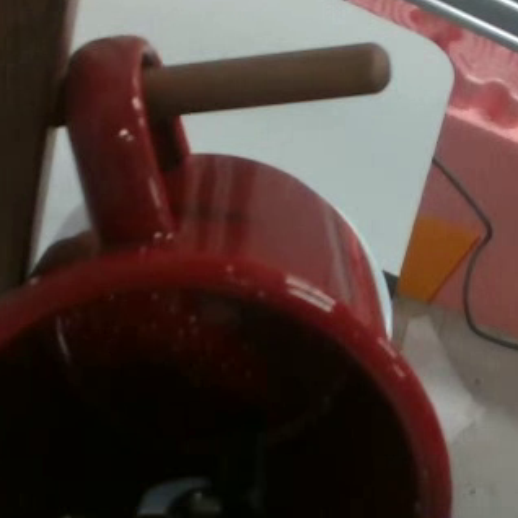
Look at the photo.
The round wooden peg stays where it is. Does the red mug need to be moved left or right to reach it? right
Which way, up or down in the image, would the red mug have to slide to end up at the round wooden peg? up
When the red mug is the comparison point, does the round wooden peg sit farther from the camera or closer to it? closer
